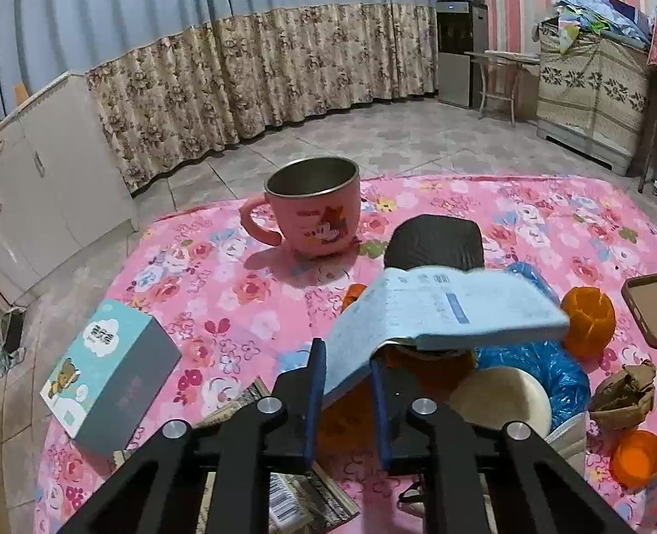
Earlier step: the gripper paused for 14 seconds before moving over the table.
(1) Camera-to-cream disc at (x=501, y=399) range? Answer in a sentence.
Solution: As far as I can tell, the cream disc at (x=501, y=399) is 124 mm from the camera.
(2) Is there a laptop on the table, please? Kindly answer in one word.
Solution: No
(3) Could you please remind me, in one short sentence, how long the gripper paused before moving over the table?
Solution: The gripper paused for 14 seconds.
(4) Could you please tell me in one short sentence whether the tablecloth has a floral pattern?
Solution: Yes, the tablecloth has a floral pattern.
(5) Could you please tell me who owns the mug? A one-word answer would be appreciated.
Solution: Unknown
